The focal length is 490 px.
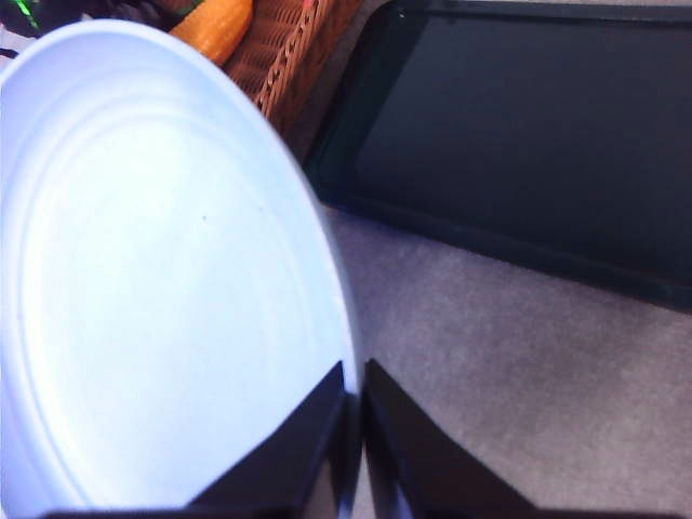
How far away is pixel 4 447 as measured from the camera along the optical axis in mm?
194

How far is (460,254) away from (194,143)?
0.179 meters

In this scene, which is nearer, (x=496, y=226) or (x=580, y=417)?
(x=580, y=417)

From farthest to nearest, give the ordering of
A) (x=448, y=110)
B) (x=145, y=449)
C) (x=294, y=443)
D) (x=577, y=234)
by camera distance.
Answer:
1. (x=448, y=110)
2. (x=577, y=234)
3. (x=145, y=449)
4. (x=294, y=443)

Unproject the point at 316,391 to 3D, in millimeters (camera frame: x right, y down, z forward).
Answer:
(-8, 28, 101)

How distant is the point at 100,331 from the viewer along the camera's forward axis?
18.9cm

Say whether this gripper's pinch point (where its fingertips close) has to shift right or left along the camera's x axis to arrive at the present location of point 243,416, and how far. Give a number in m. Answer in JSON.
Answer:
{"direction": "left", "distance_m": 0.036}

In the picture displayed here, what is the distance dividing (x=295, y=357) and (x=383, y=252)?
177mm

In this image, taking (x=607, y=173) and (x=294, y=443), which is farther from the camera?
(x=607, y=173)

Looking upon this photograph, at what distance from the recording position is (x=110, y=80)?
0.162 meters

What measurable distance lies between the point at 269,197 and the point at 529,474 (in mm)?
192

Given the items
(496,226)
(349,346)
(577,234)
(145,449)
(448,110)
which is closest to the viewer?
(349,346)

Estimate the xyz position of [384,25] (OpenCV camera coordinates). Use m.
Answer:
(0.022, -0.174, 0.367)

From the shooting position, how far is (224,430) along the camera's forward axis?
0.161 metres

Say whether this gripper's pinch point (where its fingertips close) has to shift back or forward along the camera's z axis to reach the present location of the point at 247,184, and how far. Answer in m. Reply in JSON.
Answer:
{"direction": "forward", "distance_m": 0.024}

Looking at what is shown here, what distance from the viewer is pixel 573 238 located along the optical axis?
26.2cm

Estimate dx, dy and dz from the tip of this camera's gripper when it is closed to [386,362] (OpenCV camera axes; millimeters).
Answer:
(18, 32, 165)

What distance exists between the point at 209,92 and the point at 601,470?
23.1cm

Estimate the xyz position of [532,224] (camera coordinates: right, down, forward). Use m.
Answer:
(0.100, -0.019, 0.274)

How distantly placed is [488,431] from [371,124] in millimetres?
213

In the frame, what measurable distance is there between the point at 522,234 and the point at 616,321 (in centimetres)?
6.5

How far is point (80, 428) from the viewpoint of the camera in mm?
197

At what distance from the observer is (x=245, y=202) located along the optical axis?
148 mm

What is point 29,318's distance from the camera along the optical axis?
8.17 inches

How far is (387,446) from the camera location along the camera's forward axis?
0.268ft

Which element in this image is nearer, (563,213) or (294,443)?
(294,443)

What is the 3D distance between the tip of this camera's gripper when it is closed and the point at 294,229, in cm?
4.5
